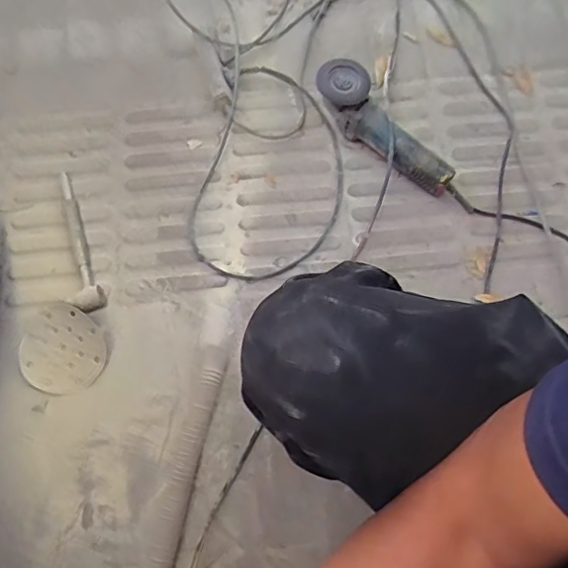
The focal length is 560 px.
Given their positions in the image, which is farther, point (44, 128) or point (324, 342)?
point (44, 128)

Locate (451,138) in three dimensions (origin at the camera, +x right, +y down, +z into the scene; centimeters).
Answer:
(32.1, -27.9, 106.2)

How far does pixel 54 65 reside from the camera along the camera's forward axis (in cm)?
113.6

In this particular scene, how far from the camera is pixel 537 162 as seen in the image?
1.021m

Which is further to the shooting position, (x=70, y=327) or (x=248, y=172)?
(x=248, y=172)

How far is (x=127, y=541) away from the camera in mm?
818

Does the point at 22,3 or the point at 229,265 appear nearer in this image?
the point at 229,265

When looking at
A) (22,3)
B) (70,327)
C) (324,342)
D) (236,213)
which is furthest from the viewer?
(22,3)

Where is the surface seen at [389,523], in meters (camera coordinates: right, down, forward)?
(0.072, 0.163, 0.378)

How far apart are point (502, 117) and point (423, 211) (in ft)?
0.884

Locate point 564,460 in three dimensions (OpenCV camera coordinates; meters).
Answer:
(0.154, 0.097, 0.306)

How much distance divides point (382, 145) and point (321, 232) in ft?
0.642

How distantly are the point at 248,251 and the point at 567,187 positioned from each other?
1.919ft

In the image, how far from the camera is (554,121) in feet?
3.461

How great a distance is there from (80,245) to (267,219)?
328mm

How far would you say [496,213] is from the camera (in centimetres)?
98.2

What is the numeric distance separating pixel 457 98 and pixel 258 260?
1.692ft

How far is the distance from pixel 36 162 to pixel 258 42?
492mm

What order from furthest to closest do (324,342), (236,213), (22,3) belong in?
(22,3), (236,213), (324,342)

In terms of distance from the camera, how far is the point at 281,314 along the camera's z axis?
39.9 centimetres

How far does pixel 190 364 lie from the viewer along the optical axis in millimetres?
896

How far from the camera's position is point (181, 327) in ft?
3.040

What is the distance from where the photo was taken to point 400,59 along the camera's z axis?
1.147 metres
